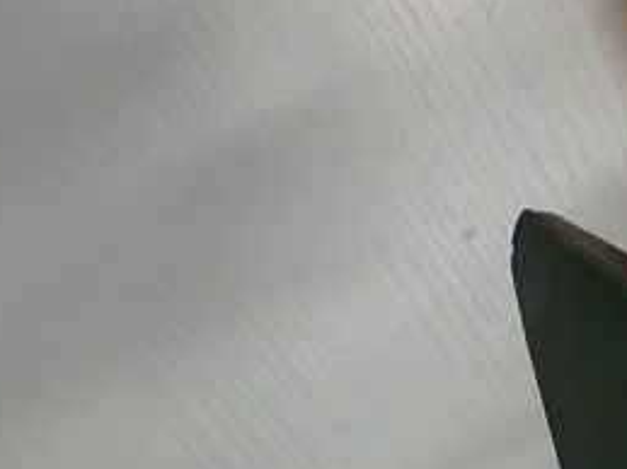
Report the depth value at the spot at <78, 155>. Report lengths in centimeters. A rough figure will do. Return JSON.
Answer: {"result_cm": 24}
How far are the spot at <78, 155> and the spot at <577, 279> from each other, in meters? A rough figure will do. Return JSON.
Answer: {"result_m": 0.14}
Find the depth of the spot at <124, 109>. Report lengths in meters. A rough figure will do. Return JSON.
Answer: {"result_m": 0.23}
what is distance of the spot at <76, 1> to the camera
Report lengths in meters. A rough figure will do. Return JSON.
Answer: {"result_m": 0.22}
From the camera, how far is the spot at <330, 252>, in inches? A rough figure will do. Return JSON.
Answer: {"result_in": 10}
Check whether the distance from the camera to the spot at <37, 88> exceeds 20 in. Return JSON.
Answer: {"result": false}
